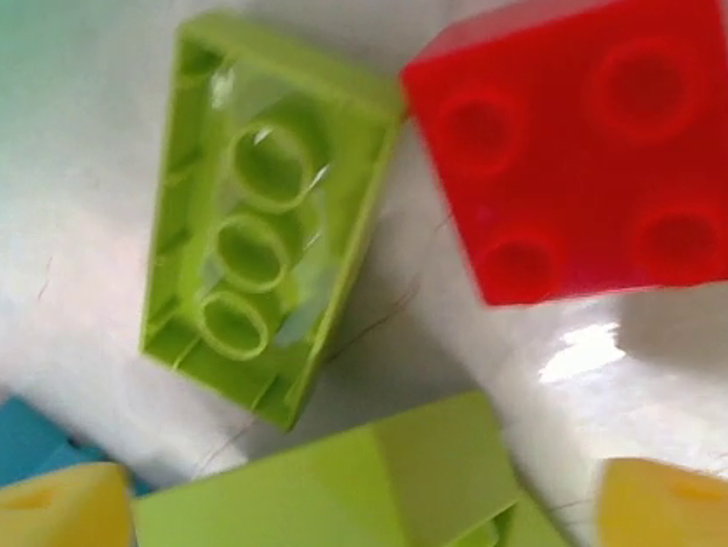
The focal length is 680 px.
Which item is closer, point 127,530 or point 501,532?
point 127,530

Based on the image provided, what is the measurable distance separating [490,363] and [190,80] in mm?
65

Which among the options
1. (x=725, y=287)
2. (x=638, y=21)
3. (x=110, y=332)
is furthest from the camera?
(x=110, y=332)

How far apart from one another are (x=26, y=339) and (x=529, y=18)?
0.140m

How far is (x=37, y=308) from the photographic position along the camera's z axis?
0.153m

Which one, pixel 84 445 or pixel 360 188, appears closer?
pixel 360 188

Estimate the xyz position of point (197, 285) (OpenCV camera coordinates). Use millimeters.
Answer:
(-30, 2, 121)

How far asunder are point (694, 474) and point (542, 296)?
0.098 feet

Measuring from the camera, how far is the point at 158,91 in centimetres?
10.9

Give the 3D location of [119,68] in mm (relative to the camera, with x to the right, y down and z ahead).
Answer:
(-40, -34, 109)

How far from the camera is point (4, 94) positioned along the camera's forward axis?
121mm

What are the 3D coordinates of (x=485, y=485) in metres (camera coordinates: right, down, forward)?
(0.020, 0.034, 0.112)

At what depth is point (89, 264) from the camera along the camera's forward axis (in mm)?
138

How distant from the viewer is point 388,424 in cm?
9.7

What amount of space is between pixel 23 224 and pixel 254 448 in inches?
2.69

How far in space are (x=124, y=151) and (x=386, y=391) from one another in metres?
0.064

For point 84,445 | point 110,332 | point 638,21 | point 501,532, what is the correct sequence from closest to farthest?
point 638,21
point 501,532
point 110,332
point 84,445

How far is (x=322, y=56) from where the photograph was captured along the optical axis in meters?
0.093

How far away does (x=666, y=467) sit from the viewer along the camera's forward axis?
0.087 m

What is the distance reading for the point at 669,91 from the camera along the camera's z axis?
0.211ft

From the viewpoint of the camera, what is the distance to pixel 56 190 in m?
0.130

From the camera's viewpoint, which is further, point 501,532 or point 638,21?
point 501,532

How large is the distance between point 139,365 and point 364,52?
0.091 m
